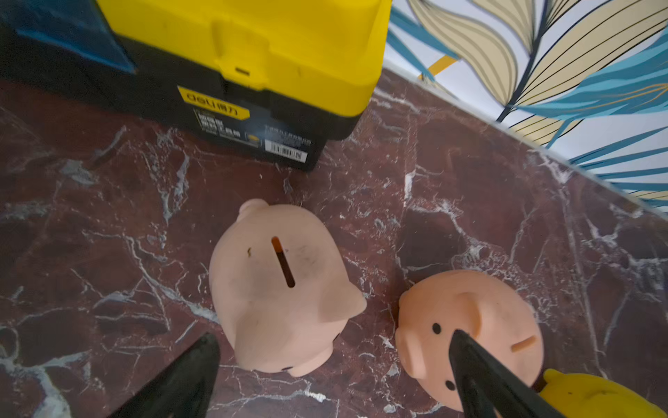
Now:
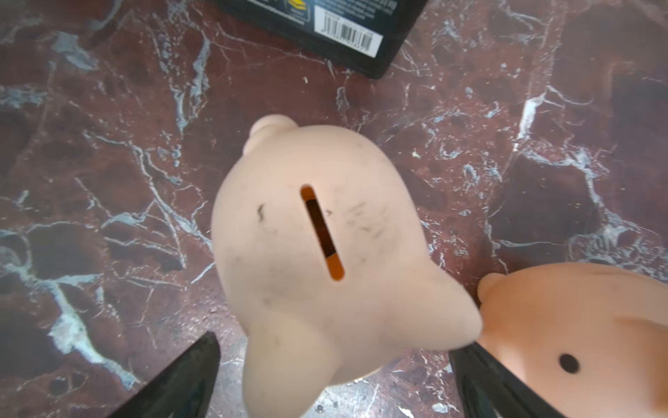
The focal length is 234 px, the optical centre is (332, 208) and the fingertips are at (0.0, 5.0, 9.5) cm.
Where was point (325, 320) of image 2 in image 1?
[285, 310]
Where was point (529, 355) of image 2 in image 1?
[420, 332]
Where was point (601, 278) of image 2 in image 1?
[453, 275]
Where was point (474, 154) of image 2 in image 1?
[379, 211]
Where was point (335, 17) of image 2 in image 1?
[278, 144]
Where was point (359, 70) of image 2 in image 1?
[297, 168]
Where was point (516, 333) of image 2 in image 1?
[413, 321]
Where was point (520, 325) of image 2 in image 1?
[414, 315]
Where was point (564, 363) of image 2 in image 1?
[434, 329]
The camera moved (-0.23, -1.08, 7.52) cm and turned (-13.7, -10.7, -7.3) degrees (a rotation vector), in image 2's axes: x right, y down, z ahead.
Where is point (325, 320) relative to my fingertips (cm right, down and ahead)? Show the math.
In image 1: (285, 310)
Lens distortion: small
Without the rotation = (285, 310) rotated by (13.7, 10.7, 7.3) degrees = (323, 244)
Parallax in y = 244 - 320 = -76 px
Pixels from centre = 244 - 208 = 36 px
Depth = (focal length · move down - pixels from centre · move ahead) / parallax = (234 · (-1.08) - 36 · 7.52) / (-76) = (-252.72 - 270.72) / (-76) = -523.44 / (-76) = 6.9 cm
Right of the camera ≈ -0.2 cm
Down from the camera ≈ 3.1 cm
From the fingertips = (right, down, depth) - fingertips = (-0.2, 3.1, 6.9) - (0.0, 5.0, 9.5) = (-0.2, -1.9, -2.6) cm
Would closing now pinch that exact spot? no
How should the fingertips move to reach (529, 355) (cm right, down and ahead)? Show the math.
In image 1: (420, 332)
Lens distortion: small
Without the rotation = (420, 332) rotated by (13.7, 10.7, 7.3) degrees = (449, 287)
Parallax in x = 449 - 529 = -80 px
Pixels from centre = 449 - 332 = 117 px
Depth = (focal length · move right - pixels from centre · move ahead) / parallax = (234 · (-0.23) - 117 · 7.52) / (-80) = (-53.82 - 879.84) / (-80) = -933.66 / (-80) = 11.7 cm
Right of the camera ≈ 9.9 cm
Down from the camera ≈ 6.9 cm
From the fingertips = (right, down, depth) - fingertips = (9.9, 6.9, 11.7) - (0.0, 5.0, 9.5) = (9.9, 1.9, 2.2) cm
Would closing now pinch that exact spot? no
